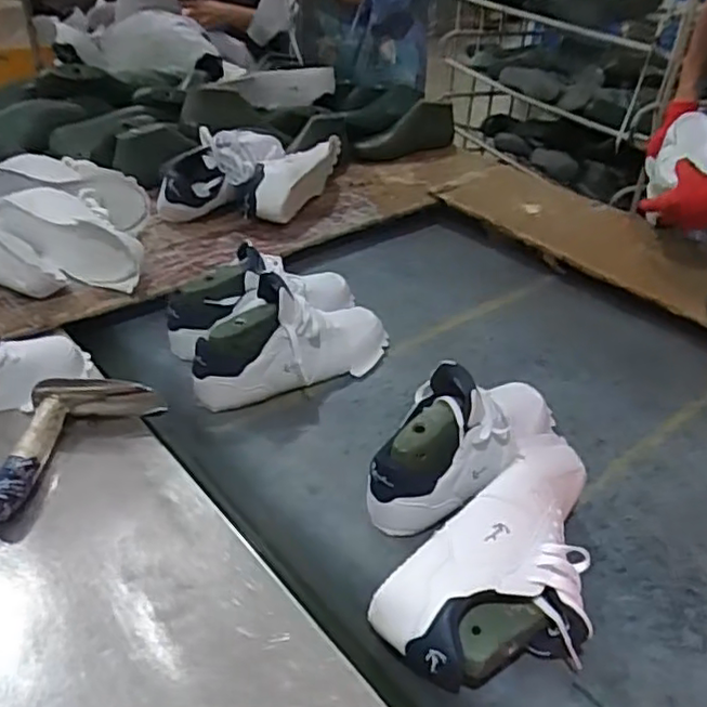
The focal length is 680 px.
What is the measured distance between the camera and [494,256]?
1179 mm

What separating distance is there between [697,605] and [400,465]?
11.75 inches

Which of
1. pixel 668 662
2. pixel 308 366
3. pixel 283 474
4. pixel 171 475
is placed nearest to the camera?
pixel 668 662

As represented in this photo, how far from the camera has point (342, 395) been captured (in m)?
0.876

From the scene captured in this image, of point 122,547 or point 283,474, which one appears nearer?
point 122,547

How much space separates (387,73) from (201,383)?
1195mm

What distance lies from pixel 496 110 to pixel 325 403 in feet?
6.935

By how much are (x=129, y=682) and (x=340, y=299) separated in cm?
61.8

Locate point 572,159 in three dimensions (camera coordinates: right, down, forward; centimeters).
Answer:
(65.4, -57.9, 203.3)

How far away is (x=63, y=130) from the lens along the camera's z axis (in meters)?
1.322

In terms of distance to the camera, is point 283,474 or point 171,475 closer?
point 171,475

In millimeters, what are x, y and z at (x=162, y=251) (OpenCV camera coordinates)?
(-297, -158, 1062)

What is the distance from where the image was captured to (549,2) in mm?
2244

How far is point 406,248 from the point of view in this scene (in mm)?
1216

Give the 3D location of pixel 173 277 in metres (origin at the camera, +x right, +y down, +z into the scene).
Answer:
(-0.264, -0.111, 1.002)

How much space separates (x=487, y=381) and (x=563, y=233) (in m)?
0.497

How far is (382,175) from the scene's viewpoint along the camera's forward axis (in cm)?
137.3

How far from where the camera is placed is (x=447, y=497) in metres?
0.678

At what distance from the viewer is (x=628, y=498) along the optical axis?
0.739m

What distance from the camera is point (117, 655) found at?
530 millimetres

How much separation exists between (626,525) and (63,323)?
729mm

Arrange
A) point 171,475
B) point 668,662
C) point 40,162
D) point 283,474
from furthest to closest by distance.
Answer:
point 40,162
point 283,474
point 171,475
point 668,662
